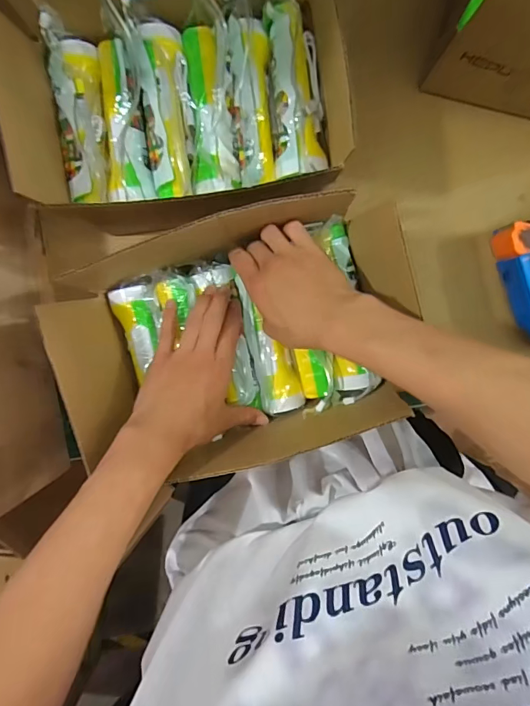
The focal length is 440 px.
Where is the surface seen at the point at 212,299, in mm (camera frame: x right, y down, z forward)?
(-53, -54, 443)

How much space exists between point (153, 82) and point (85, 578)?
1.419 ft

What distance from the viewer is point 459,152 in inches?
20.89

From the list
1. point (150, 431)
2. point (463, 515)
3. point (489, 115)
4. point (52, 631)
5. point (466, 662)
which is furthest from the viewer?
point (489, 115)

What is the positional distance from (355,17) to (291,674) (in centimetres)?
60.0

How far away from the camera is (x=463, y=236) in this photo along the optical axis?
545 mm

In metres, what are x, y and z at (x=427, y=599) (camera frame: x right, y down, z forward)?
(0.083, 0.127, 0.227)

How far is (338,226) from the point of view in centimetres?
43.2

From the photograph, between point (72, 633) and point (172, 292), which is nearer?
point (72, 633)

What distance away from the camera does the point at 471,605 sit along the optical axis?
212 millimetres

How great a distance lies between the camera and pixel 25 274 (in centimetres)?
56.3

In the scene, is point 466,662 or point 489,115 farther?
point 489,115

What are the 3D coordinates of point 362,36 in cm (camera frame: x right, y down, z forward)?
(11.0, -35.7, 49.8)

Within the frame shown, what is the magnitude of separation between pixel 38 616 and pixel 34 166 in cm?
35.7

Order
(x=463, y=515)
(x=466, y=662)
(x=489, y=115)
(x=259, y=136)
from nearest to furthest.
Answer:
(x=466, y=662) → (x=463, y=515) → (x=259, y=136) → (x=489, y=115)

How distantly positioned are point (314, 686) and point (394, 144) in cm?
54.2

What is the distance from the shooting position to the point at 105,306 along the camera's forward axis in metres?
0.462

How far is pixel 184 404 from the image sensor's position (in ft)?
1.288

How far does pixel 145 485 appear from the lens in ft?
1.158

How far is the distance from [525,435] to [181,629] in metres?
0.257

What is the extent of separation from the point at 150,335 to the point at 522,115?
0.494 m

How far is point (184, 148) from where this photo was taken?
0.448m

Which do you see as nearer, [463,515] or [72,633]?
[463,515]
